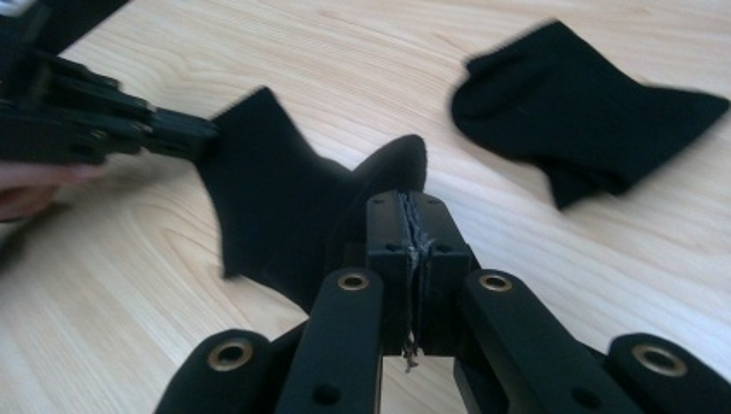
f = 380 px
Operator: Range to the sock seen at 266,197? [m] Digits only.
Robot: 0.23
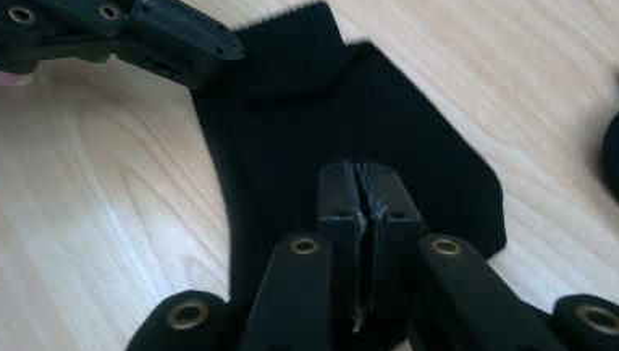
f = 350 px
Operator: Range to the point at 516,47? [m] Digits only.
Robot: 0.16
